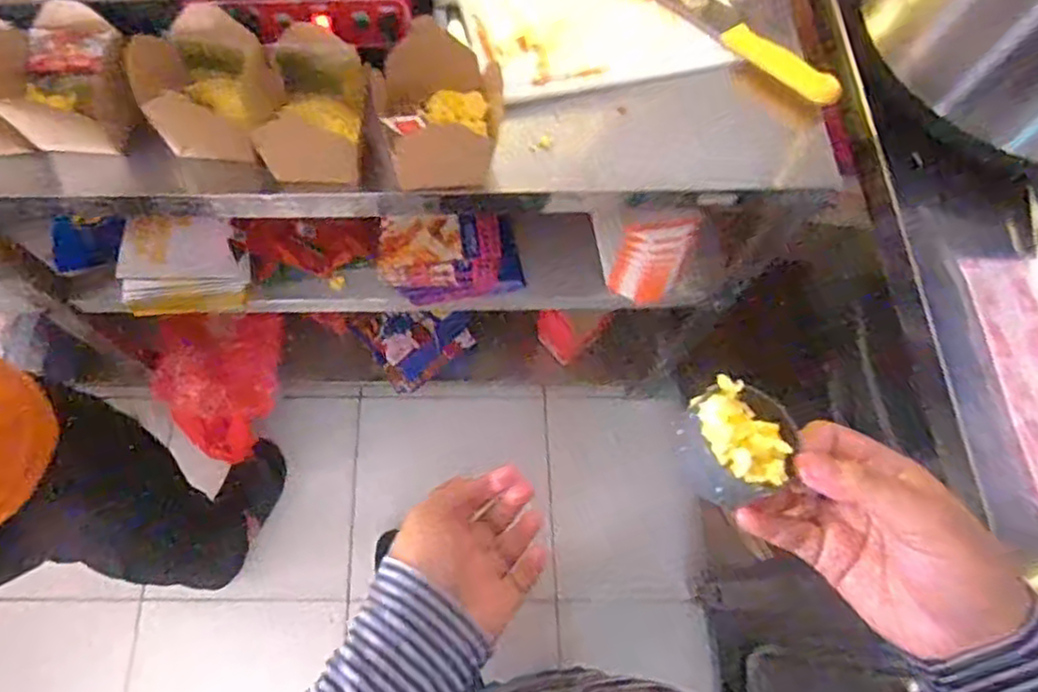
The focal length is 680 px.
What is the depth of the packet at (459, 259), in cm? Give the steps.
Endpoints: (376, 262), (518, 254)
Real size ~ 20.1 cm
Apparent size = sqrt((518 - 376)**2 + (262 - 254)**2) = 142 px
Distance from the camera = focal length * real size / apparent size = 680 * 20.1 / 142 = 96.3 cm
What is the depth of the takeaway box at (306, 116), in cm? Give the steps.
Endpoints: (308, 23), (308, 185)
Real size ~ 16.9 cm
Apparent size = 185 - 23 = 162 px
Distance from the camera = focal length * real size / apparent size = 680 * 16.9 / 162 = 70.9 cm
